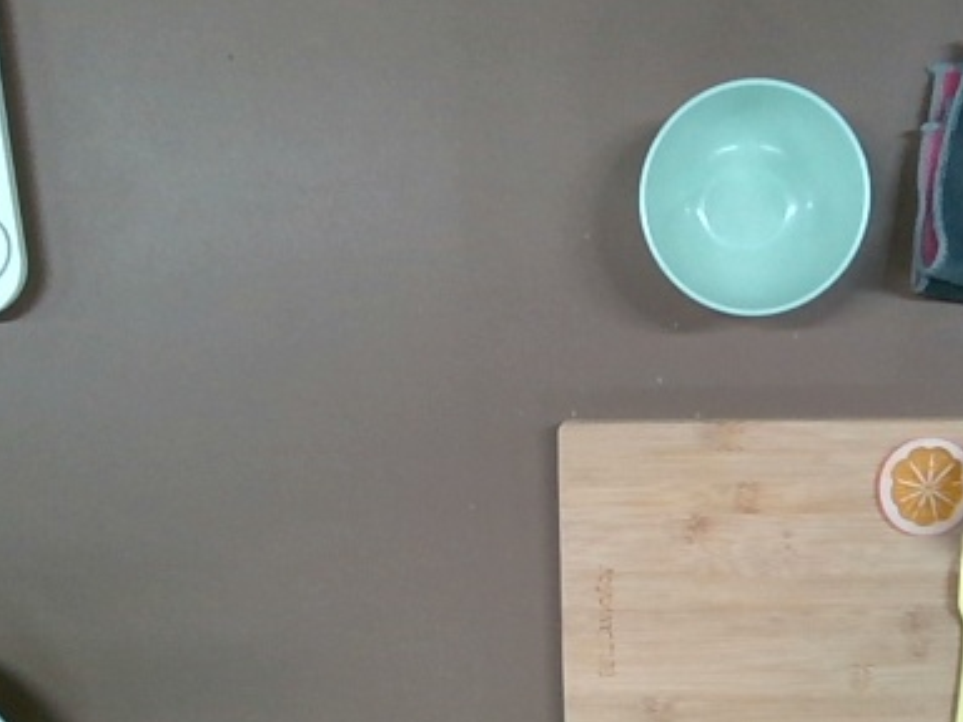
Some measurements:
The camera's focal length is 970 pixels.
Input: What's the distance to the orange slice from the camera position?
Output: It's 56.0 cm away.
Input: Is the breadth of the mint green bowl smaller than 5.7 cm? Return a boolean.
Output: False
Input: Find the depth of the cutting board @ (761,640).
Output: I'd say 58.2 cm.
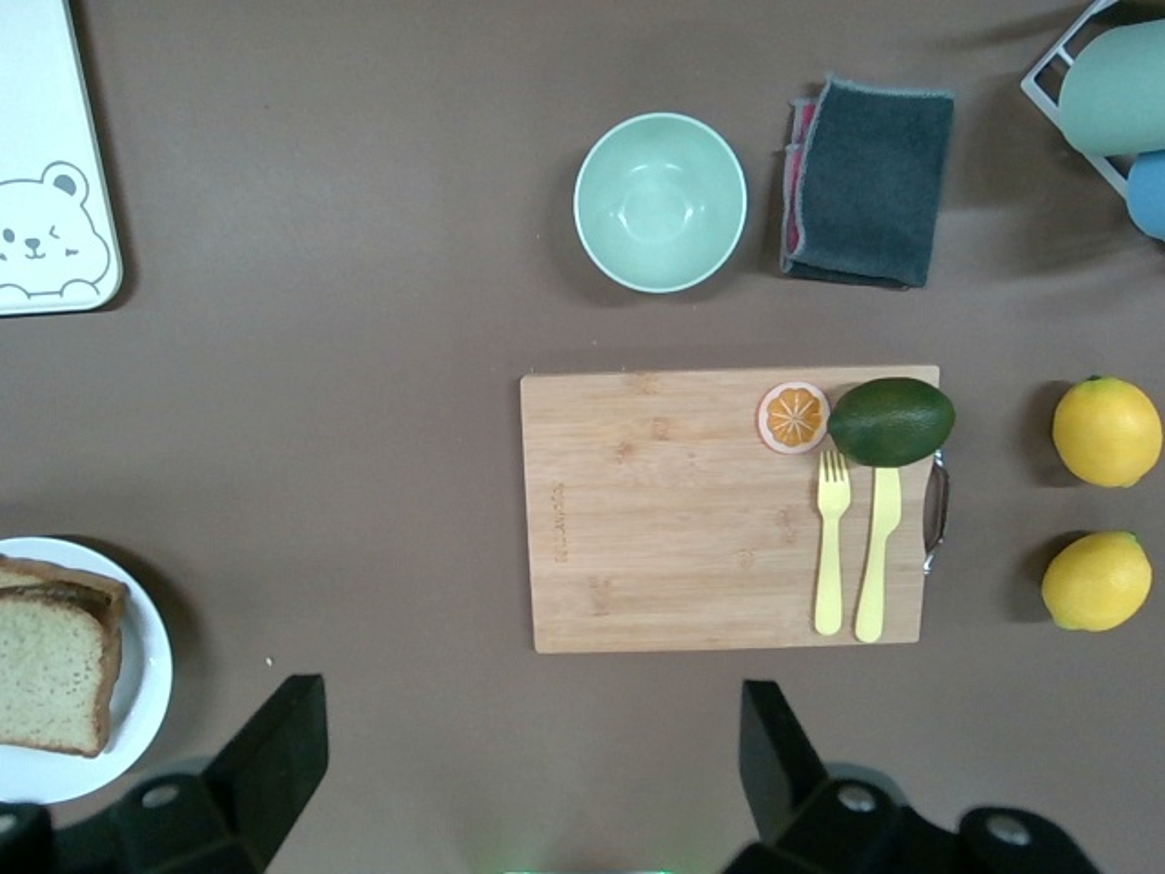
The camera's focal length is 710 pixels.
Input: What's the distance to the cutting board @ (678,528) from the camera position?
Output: It's 57.6 cm away.
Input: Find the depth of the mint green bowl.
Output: I'd say 52.5 cm.
